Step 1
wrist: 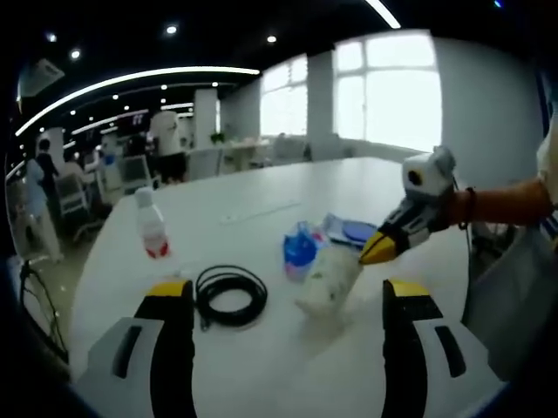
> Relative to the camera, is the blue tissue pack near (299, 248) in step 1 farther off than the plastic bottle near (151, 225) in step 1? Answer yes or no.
Yes.
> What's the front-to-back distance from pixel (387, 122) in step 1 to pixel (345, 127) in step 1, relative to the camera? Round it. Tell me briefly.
Roughly 0.57 meters farther from the camera.
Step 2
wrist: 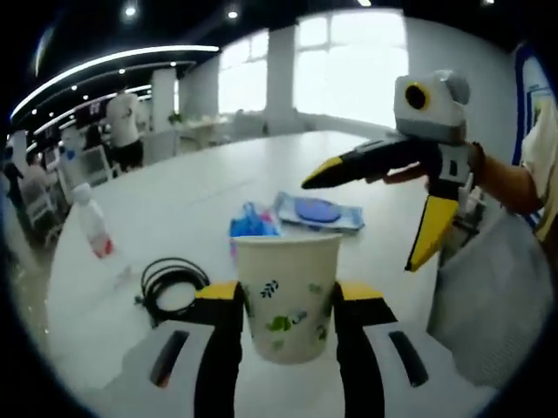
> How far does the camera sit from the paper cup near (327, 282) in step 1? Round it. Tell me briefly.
It's 0.19 meters away.
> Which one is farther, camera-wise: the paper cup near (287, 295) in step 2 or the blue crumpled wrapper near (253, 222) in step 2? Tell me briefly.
The blue crumpled wrapper is further away.
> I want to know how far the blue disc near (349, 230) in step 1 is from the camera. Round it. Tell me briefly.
Approximately 0.44 meters.
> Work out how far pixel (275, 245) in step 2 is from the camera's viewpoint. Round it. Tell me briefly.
Maybe 0.09 meters.
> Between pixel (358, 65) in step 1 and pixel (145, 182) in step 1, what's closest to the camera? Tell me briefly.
Going with pixel (145, 182) in step 1.
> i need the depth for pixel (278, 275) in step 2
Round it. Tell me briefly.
It's roughly 0.09 meters from the lens.
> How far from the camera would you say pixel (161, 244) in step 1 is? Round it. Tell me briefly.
Its depth is about 0.24 meters.
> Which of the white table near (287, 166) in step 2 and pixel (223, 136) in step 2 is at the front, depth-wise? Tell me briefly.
The white table near (287, 166) in step 2 sits closer.
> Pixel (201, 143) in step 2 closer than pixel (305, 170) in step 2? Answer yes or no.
No.
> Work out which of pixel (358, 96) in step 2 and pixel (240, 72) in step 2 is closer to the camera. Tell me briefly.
The nearer one is pixel (358, 96) in step 2.
